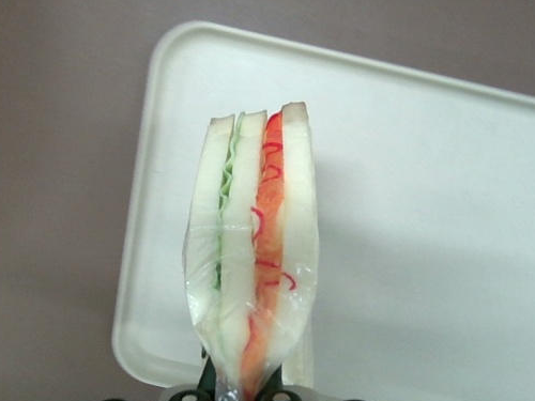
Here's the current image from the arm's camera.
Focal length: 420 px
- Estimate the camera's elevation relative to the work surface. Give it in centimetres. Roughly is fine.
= 30
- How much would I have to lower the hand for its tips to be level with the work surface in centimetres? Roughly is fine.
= 15
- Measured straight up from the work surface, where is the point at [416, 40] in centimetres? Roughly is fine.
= 0
